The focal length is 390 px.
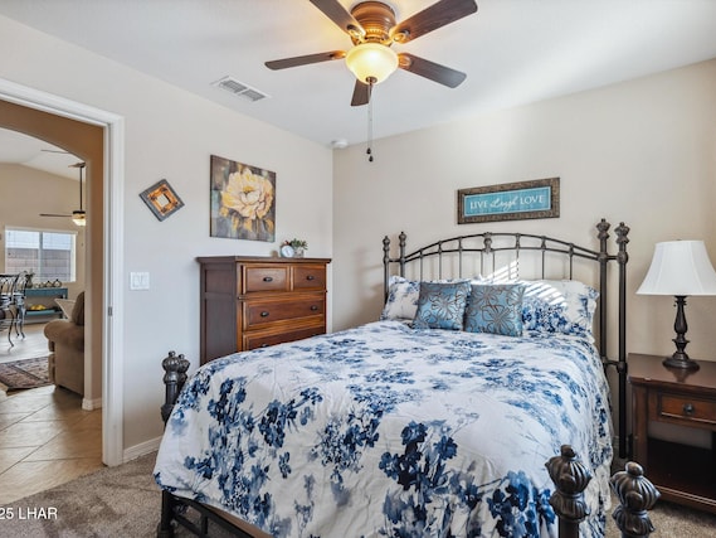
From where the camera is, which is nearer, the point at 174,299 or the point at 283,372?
the point at 283,372

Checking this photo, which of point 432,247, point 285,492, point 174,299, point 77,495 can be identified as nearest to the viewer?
point 285,492

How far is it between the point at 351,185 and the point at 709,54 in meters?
2.97

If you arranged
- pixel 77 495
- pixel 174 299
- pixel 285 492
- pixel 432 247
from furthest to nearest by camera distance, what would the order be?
pixel 432 247 > pixel 174 299 > pixel 77 495 > pixel 285 492

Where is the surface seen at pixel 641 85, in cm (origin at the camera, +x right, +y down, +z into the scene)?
(196, -127, 264)

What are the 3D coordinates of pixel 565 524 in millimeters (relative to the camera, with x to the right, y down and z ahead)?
(447, 549, 825)

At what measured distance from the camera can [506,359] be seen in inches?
71.9

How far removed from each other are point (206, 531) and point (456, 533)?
1329 millimetres

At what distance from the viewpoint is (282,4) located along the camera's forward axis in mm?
1983

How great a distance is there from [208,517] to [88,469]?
1380 mm

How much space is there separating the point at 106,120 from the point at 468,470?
2.87m

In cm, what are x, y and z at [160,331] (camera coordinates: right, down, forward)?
(-142, 45, 287)

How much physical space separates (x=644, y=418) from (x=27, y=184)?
10.9m

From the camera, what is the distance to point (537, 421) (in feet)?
3.67

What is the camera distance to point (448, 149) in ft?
11.6

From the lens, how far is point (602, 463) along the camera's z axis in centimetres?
178

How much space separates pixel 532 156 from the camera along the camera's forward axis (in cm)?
309

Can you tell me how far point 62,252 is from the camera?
9.44 meters

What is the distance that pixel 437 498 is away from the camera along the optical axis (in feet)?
3.42

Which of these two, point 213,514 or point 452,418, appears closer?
point 452,418

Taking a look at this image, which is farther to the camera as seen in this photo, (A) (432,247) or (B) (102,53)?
(A) (432,247)

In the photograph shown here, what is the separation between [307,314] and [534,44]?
101 inches

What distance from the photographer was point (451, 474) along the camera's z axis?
1.04 metres
